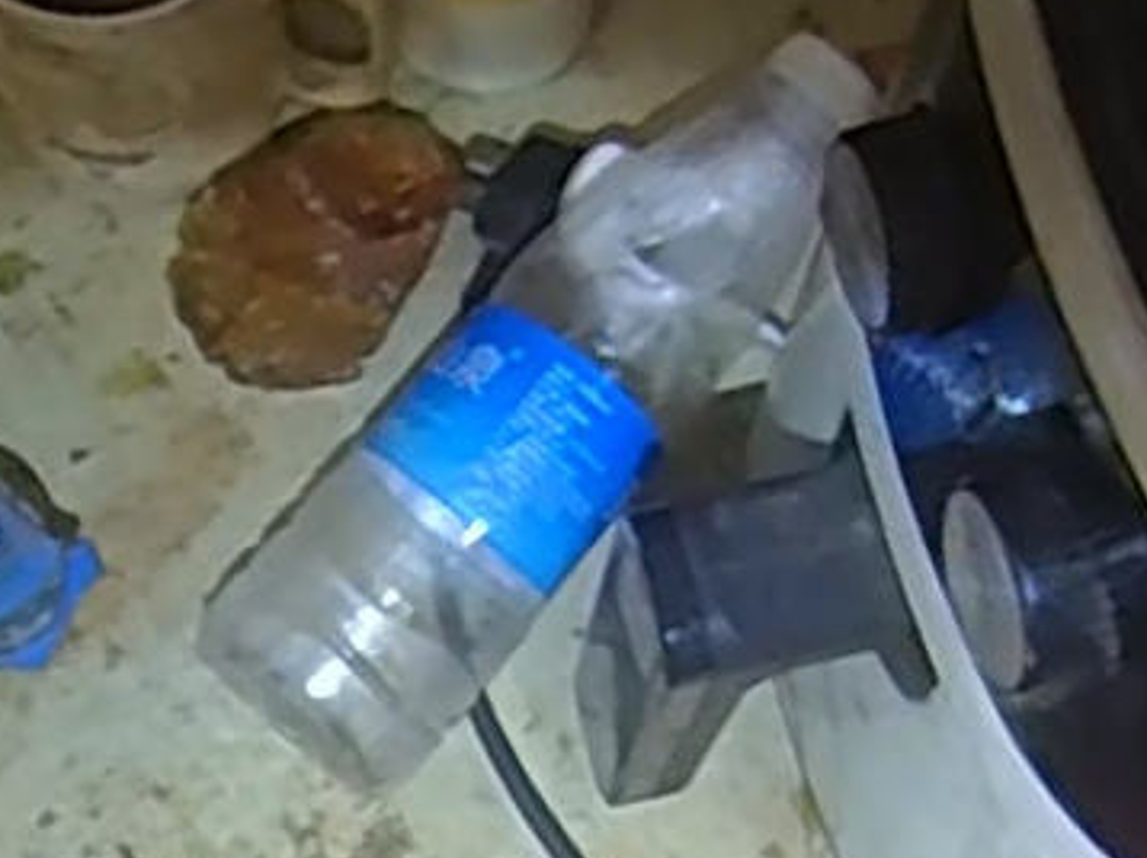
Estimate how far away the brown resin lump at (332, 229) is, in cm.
53.8
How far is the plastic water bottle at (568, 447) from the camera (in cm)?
51.5
